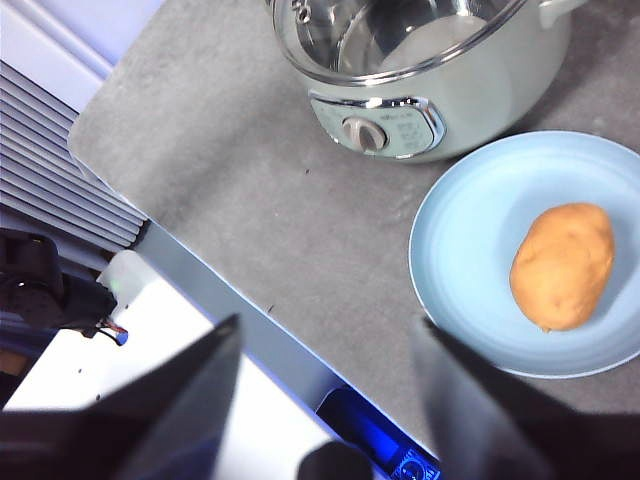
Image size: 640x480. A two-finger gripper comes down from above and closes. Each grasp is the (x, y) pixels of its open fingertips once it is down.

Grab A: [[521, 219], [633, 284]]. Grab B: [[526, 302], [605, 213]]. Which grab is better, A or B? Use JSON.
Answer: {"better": "A", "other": "finger_hits_object"}

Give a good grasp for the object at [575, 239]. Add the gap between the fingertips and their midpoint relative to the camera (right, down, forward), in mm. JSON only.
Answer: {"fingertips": [[506, 249], [623, 291]], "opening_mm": 81, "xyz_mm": [171, 22, 332]}

